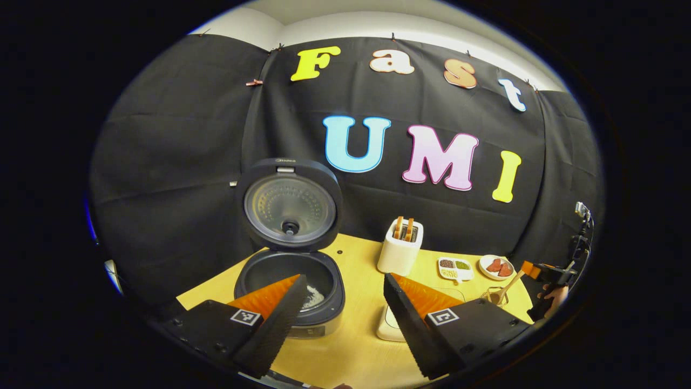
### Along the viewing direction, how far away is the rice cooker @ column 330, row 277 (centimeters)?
35.1 cm

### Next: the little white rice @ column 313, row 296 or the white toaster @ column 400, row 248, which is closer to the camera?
The little white rice

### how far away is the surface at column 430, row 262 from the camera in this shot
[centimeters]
60.9 cm

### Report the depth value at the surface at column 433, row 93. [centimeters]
59.3 cm

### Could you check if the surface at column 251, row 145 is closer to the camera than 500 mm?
No

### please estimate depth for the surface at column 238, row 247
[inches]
34.7 in

